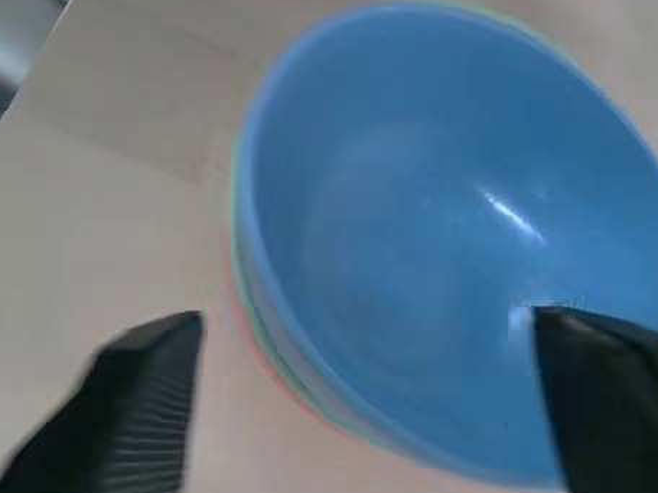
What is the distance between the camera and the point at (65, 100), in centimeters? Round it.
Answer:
About 20 centimeters from the camera.
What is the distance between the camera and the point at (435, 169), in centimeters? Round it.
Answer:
About 20 centimeters from the camera.
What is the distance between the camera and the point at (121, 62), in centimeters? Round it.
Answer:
About 21 centimeters from the camera.
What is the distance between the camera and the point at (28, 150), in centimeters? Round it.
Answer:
About 19 centimeters from the camera.
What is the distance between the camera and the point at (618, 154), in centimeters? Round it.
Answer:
About 20 centimeters from the camera.
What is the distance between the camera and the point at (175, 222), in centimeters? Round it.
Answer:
About 20 centimeters from the camera.
